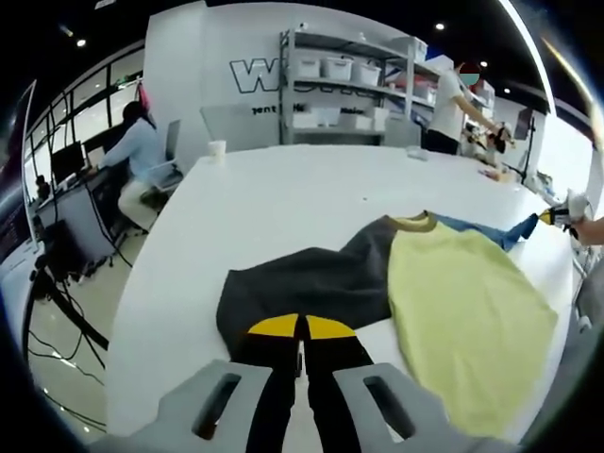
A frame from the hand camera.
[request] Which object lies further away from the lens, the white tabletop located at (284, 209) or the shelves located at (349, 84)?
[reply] The shelves.
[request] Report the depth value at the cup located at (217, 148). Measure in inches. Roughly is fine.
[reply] 26in.
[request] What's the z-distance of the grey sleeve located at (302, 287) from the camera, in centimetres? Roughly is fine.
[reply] 23cm.
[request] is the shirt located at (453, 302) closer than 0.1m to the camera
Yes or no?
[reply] No.
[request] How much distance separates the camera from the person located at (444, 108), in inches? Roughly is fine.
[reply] 41in.
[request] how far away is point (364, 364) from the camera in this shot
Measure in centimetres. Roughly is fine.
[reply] 6cm.
